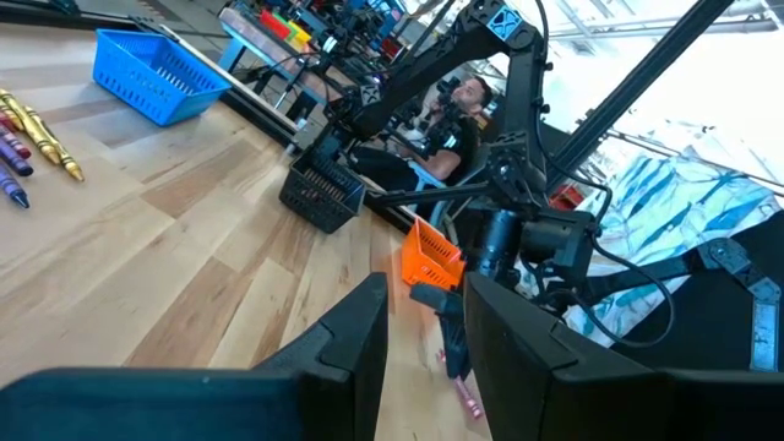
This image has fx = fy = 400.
Which is it for the red crayon at (6,136) to reach the black basket at (322,191): farther from the camera, or closer to it?
a) farther
b) closer
a) farther
As the picture shows it, must the black basket at (322,191) be moved right or left so that it lines up with the unmoving gripper?
a) right
b) left
a) right
Seen from the wrist camera, is moving the black basket at (322,191) toward the red crayon at (6,136) a move to the right or to the left?
a) right
b) left
b) left
From the camera's view, does the yellow crayon at (71,167) sit to the right or to the left of the black basket at (322,191)?
a) right
b) left
b) left
Which is true of the black basket at (322,191) compared with the yellow crayon at (71,167): it is farther from the camera, or it is closer to the camera?
a) closer
b) farther
b) farther
